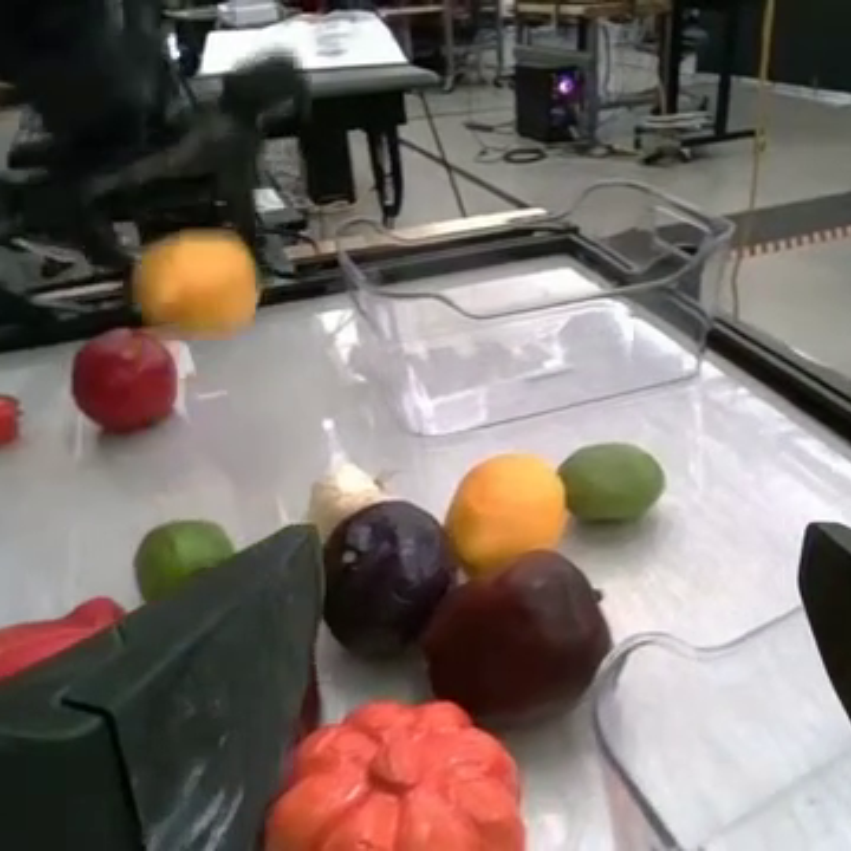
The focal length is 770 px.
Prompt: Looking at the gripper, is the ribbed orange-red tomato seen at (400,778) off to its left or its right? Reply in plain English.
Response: In the photo, the ribbed orange-red tomato seen at (400,778) is found to the left of the gripper.

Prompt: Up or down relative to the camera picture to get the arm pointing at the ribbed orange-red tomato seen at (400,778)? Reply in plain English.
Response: For the fingers to point right at the ribbed orange-red tomato seen at (400,778), the wrist-cam view says move down.

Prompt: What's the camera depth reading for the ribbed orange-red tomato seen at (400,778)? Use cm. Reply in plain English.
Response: The ribbed orange-red tomato seen at (400,778) lies at roughly 22.8 cm from the camera.

